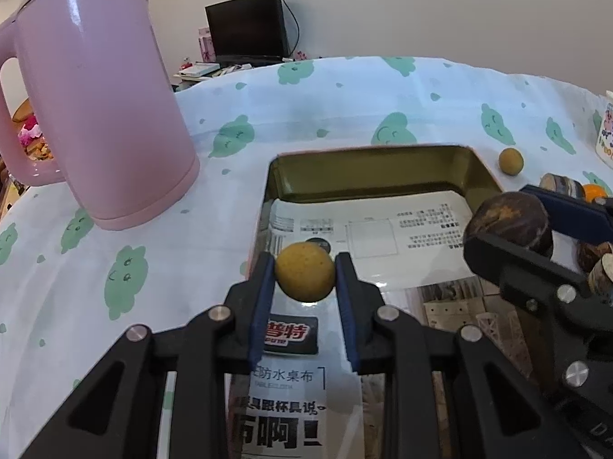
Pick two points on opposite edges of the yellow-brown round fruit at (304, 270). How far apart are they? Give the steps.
Real size ≈ 2.6 cm
Edge pixels: (298, 242), (312, 303)
Size in pixels = sqrt((312 - 298)^2 + (303 - 242)^2) = 63 px
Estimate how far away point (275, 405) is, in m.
0.10
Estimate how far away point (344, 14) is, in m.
1.27
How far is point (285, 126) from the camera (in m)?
0.30
